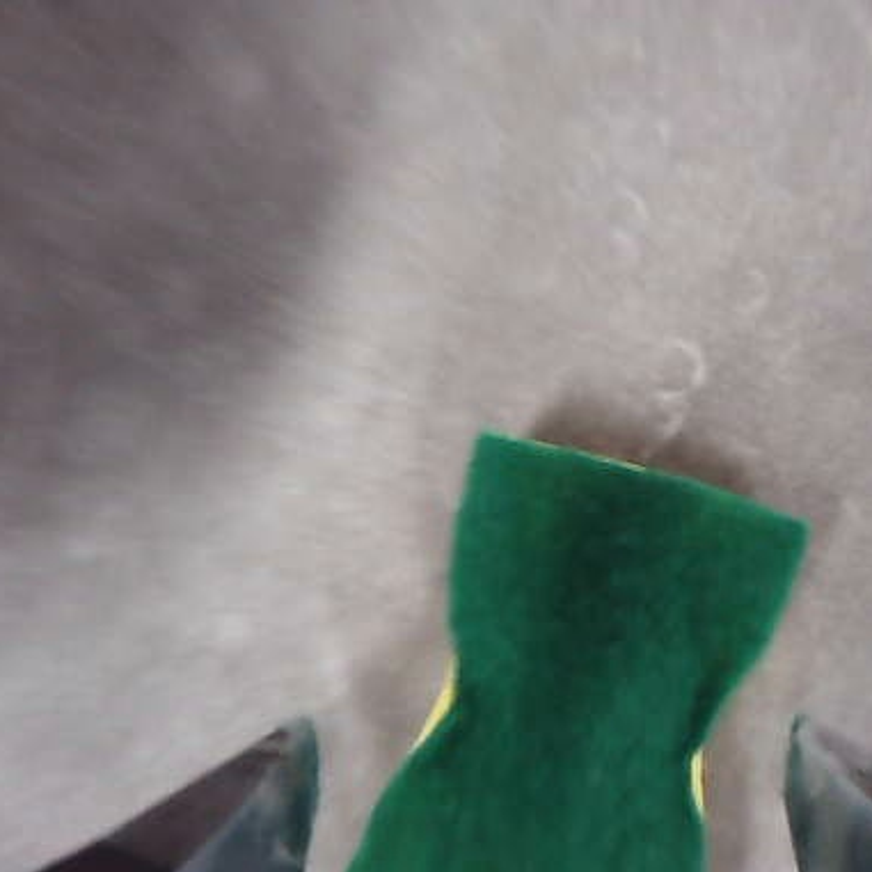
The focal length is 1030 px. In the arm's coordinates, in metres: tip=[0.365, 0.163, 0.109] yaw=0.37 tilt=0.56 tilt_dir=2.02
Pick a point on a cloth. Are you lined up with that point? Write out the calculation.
Cloth: at (582, 733)
Spot straight below the gripper: (566, 744)
Gap right in the image ≈ 0.004 m
Gap up in the image ≈ 0.002 m
Image right, in the arm's axes = (cos(yaw), sin(yaw)) = (cos(0.37), sin(0.37)) = (0.932, 0.362)
Image up, in the arm's axes = (-sin(yaw), cos(yaw)) = (-0.362, 0.932)
Move = gap right · image right + gap up · image up = 0.004 · (0.932, 0.362) + 0.002 · (-0.362, 0.932) = (0.003, 0.003) m
Goal = tip + move = (0.365, 0.163) + (0.003, 0.003) = (0.368, 0.166) m
Distance to move = √(0.003² + 0.003²) = 0.004 m
Lined up (within 0.02 m)? 0.004 < 0.02, so yes
